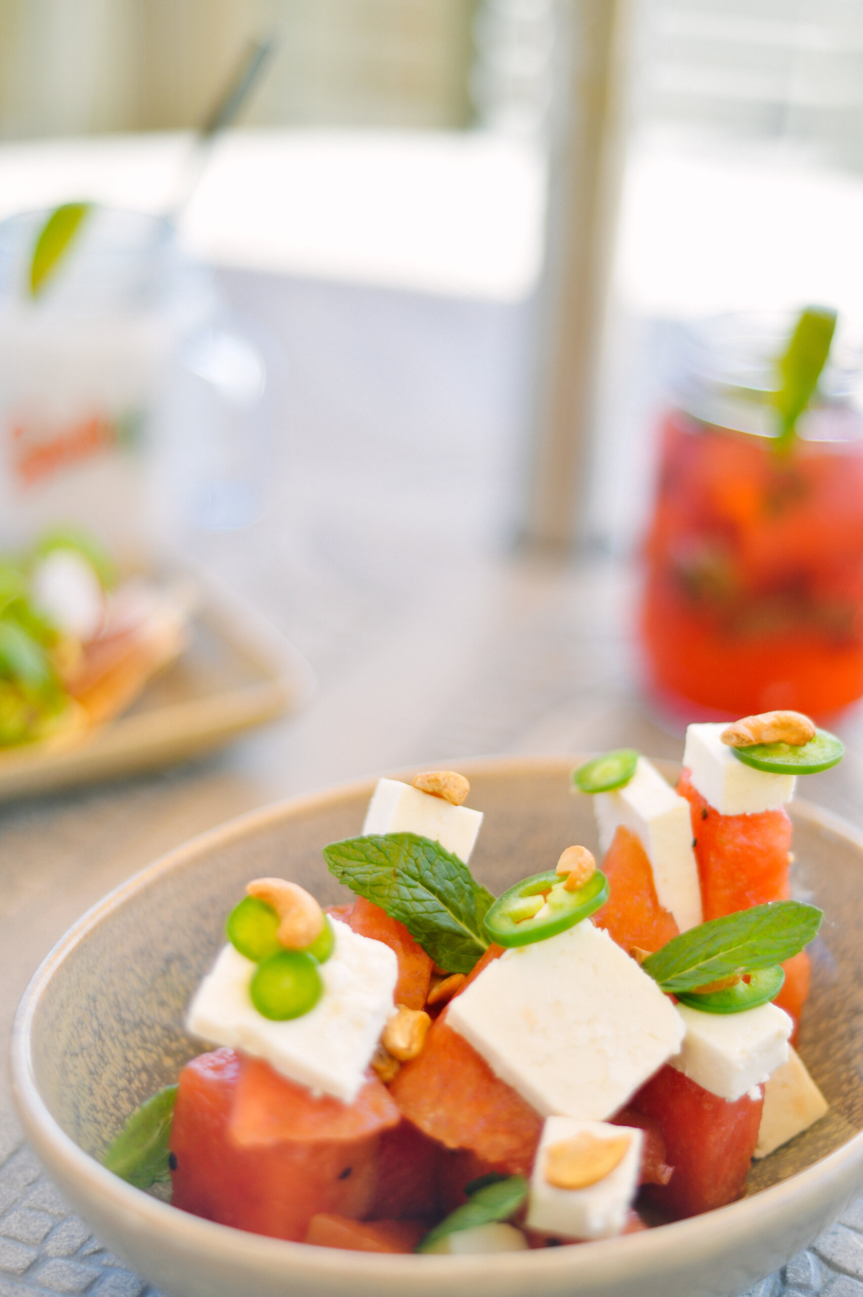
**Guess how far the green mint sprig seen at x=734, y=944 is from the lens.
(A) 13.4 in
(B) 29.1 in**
(A)

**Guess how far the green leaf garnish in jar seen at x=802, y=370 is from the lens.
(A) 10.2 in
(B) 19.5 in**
(B)

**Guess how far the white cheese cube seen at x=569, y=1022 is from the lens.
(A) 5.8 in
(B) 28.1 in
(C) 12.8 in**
(C)

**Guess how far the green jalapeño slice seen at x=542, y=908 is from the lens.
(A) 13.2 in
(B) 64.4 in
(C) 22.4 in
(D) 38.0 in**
(A)

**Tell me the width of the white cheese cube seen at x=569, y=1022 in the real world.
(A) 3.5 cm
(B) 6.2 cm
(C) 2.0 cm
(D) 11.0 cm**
(A)

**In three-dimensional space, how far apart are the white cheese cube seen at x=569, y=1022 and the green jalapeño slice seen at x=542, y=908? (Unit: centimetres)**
2.1 cm

